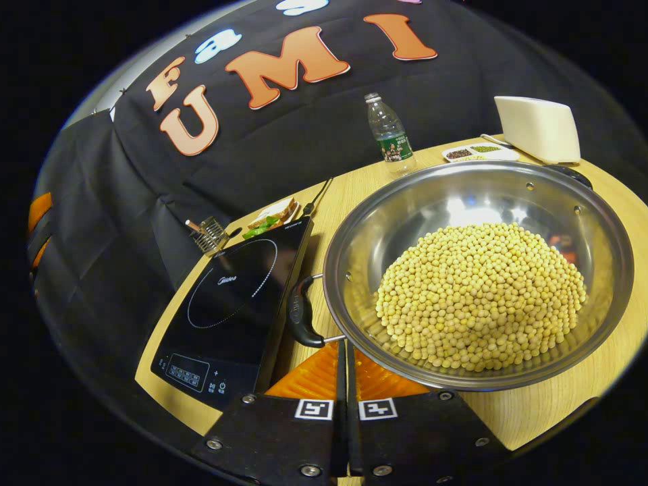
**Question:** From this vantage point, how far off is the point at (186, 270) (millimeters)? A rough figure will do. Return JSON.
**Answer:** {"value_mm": 808}

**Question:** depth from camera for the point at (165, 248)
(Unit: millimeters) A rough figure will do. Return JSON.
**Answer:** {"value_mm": 753}

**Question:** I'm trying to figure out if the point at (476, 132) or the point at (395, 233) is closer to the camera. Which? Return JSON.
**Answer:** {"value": "point at (395, 233)"}

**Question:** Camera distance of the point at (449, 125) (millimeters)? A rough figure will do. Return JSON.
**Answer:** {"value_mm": 500}

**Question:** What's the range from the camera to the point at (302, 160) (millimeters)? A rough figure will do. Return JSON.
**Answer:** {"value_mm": 676}

